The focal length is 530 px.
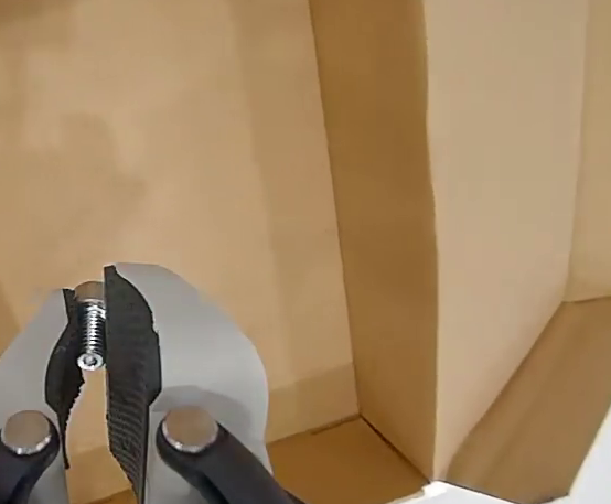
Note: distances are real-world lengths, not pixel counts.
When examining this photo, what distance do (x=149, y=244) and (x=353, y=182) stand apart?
10.2 cm

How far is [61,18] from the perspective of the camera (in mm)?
209

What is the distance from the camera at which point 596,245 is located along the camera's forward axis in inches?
17.10

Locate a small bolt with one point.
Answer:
[90,336]

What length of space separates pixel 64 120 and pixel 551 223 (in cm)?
30.2

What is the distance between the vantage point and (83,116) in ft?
0.741

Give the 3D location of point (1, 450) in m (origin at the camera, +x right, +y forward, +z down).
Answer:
(-0.047, 0.072, 0.031)

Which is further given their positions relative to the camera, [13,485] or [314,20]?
[314,20]

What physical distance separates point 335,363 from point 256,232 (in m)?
0.106

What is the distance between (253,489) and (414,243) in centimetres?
19.1

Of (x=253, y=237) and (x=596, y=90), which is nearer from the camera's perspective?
(x=253, y=237)

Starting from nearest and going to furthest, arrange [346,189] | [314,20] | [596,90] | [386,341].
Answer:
[314,20] < [346,189] < [386,341] < [596,90]

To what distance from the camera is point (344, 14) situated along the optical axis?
0.236 meters

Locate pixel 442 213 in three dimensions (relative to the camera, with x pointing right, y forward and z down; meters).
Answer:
(0.053, 0.244, -0.015)

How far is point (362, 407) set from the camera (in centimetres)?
35.3

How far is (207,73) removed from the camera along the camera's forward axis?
243 millimetres

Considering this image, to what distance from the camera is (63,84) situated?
21.8cm

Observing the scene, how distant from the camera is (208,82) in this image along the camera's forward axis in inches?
9.62
